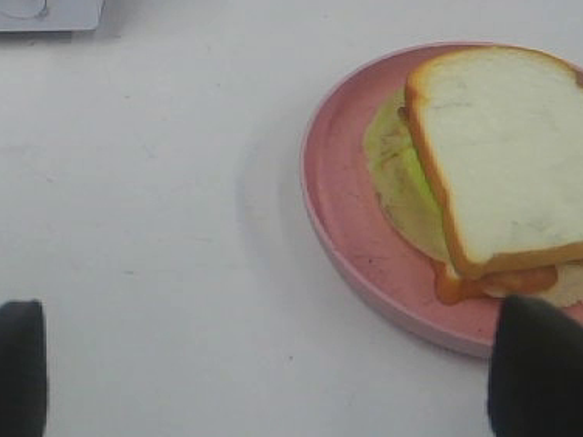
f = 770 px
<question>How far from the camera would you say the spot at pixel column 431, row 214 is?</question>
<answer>About 39.7cm.</answer>
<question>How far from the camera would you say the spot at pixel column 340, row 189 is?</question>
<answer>About 43.5cm.</answer>
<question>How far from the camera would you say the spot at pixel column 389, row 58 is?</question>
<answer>About 46.5cm.</answer>
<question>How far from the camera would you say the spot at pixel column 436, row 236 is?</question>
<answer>About 39.4cm.</answer>
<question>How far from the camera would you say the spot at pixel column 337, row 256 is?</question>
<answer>About 39.4cm.</answer>
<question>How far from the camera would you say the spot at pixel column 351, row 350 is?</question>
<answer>About 39.0cm.</answer>
